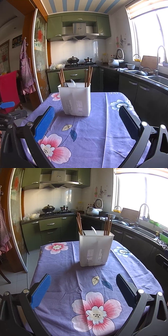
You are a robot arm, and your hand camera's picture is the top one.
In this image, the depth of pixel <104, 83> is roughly 65in.
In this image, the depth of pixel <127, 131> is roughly 10in.
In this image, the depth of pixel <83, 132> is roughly 11in.
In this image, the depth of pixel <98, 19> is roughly 65in.
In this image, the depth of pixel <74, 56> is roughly 89in.
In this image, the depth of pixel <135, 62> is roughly 51in.
